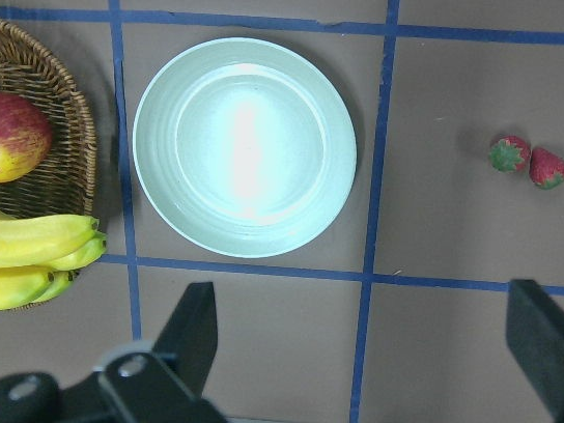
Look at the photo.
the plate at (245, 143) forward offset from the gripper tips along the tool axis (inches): 11.2
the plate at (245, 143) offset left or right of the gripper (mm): left: 91
